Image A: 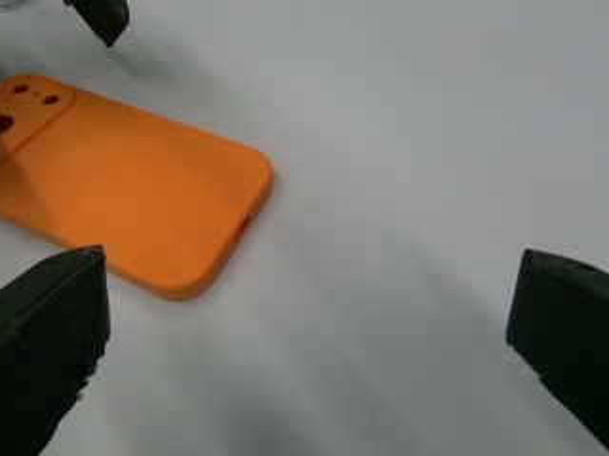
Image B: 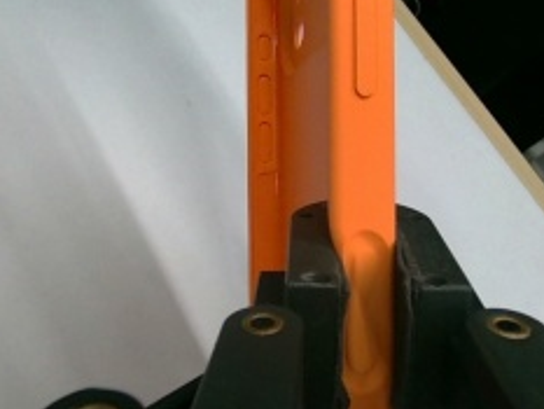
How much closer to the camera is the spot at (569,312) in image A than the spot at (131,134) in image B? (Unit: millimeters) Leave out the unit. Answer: 122
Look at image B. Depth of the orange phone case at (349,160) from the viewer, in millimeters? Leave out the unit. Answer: 79
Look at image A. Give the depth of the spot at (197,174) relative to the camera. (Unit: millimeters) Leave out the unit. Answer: 169
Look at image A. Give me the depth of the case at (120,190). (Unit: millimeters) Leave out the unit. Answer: 161
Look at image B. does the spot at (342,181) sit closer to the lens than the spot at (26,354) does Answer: yes
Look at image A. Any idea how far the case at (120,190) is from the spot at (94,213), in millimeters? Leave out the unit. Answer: 14
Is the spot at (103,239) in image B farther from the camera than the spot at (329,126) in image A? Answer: no
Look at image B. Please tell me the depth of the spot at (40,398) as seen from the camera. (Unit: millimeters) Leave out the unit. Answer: 138
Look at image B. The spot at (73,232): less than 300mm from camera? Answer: yes
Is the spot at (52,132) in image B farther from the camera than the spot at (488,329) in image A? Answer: yes
